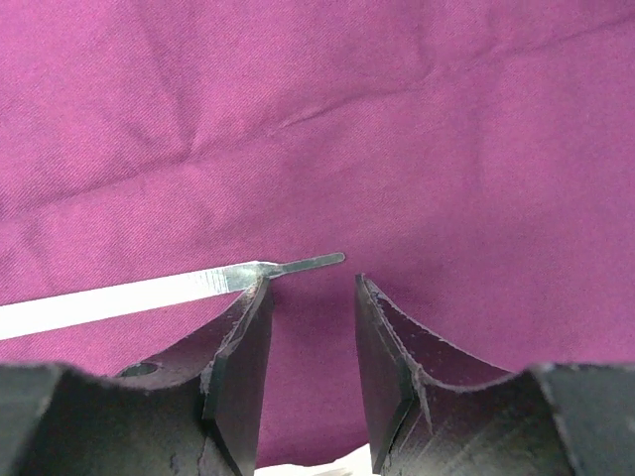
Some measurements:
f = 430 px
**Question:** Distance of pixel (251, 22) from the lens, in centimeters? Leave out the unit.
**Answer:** 14

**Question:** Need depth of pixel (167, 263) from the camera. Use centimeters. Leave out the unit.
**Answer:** 15

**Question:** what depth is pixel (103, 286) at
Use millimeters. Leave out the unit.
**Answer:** 145

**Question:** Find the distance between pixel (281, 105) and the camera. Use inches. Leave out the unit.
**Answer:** 6

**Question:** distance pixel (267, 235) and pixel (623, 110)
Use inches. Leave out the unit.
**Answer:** 6

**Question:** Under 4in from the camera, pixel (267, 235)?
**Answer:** no

